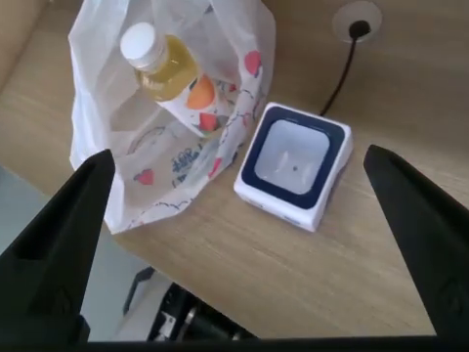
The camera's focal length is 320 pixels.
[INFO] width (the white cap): 3.4 cm
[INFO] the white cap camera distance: 27.9 cm
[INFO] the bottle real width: 5.5 cm
